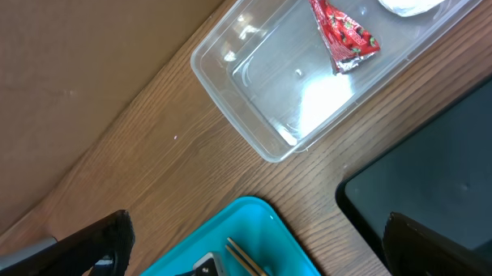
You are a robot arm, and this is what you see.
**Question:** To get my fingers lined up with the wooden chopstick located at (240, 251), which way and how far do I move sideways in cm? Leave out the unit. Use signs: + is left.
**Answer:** 2.9

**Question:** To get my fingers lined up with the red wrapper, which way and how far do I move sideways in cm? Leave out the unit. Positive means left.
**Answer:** -12.8

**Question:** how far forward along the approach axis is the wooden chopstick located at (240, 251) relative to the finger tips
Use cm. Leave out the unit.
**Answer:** 23.8

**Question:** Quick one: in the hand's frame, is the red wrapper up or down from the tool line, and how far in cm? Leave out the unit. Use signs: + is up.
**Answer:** 2.8

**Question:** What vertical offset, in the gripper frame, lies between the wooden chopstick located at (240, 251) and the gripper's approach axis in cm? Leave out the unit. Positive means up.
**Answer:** -29.2

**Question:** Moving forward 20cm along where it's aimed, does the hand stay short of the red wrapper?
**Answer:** yes

